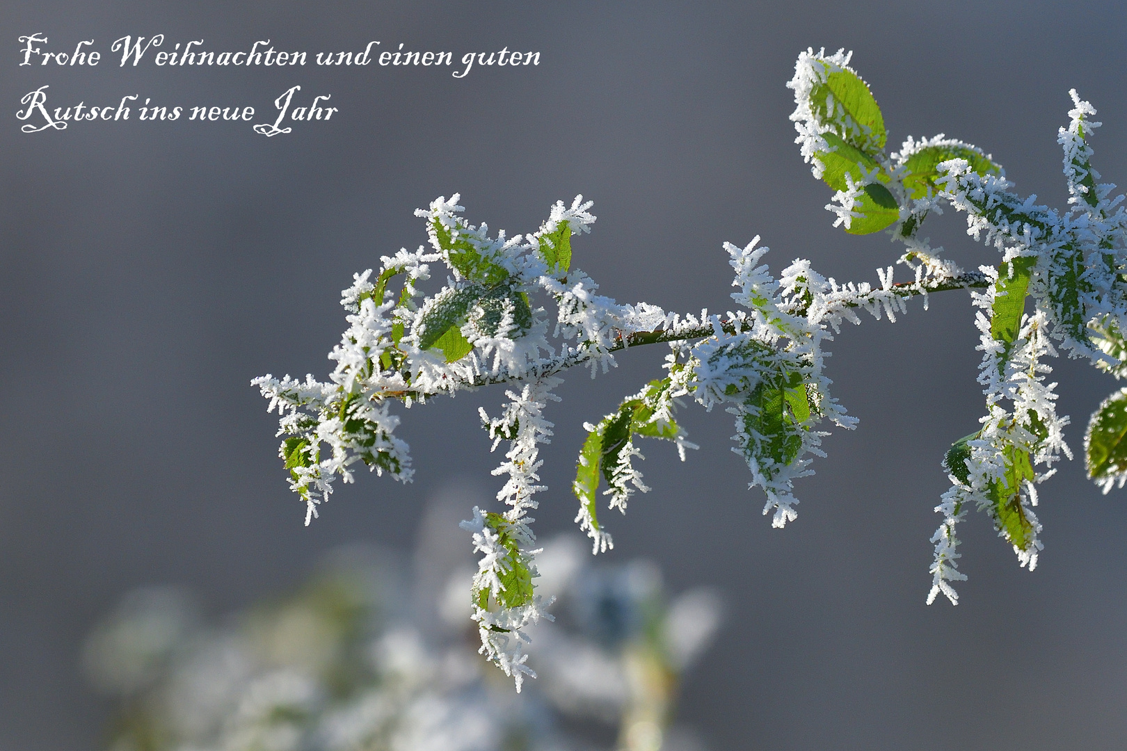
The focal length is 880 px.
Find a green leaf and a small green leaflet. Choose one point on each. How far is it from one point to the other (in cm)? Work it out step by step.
Green leaf: pixel (778, 418), depth ≈ 12.6 cm
Small green leaflet: pixel (618, 441), depth ≈ 13.0 cm
Offset in the image plane ≈ 2.3 cm
Depth offset = 13.0 − 12.6 = 0.4 cm
Total distance = √(offset in the image plane² + depth offset²) = √(2.3² + 0.4²) = 2.3 cm
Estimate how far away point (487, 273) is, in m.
0.14
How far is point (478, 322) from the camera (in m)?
0.13
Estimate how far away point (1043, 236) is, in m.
0.12
